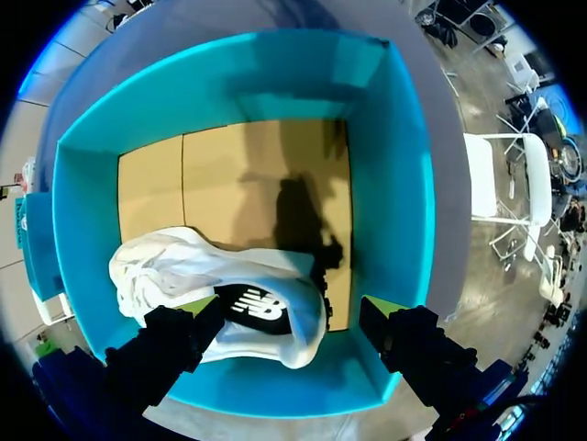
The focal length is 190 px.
Tell me the distance from the viewpoint to the dark insole at <257, 308>. Roughly is fine. Spell it out.
=> nineteen centimetres
Compute the depth of pixel <431, 248> in camera coordinates. Roughly is fine. Spell it out.
=> nine centimetres
Looking at this photo, would you say pixel <227, 99> is nearer to the camera than pixel <189, 202>?
=> yep
Depth of pixel <169, 176> from the viewer? Roughly is fine. Spell it out.
=> twenty-two centimetres
What's the range from the camera to pixel <313, 184>? Roughly is fine. Spell it out.
=> twenty-two centimetres
i need the depth for pixel <204, 237>
Roughly is fine. Spell it out.
=> twenty-three centimetres
Checking: how far is pixel <326, 60> from my camera right now? Roughly is fine. Spell it out.
=> ten centimetres
